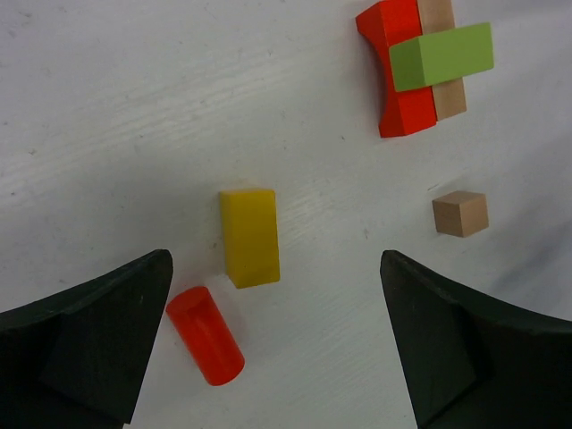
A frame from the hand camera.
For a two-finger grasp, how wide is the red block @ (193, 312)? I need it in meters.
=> From the image, the width of the red block @ (193, 312) is estimated at 0.024 metres.
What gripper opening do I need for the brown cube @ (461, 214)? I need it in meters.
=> The physical width of the brown cube @ (461, 214) comes out to 0.037 metres.
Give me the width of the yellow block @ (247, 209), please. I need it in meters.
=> From the image, the width of the yellow block @ (247, 209) is estimated at 0.029 metres.
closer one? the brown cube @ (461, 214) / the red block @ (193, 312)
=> In this photo, of the brown cube @ (461, 214) and the red block @ (193, 312), the one closer to the camera is the red block.
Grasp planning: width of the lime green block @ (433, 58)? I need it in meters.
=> Width-wise, the lime green block @ (433, 58) comes in at 0.026 metres.
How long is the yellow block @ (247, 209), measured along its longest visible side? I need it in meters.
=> The estimated length of the yellow block @ (247, 209) is 0.053 metres.
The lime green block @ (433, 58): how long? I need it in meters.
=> The true length of the lime green block @ (433, 58), not its pixel size, is 0.055 metres.
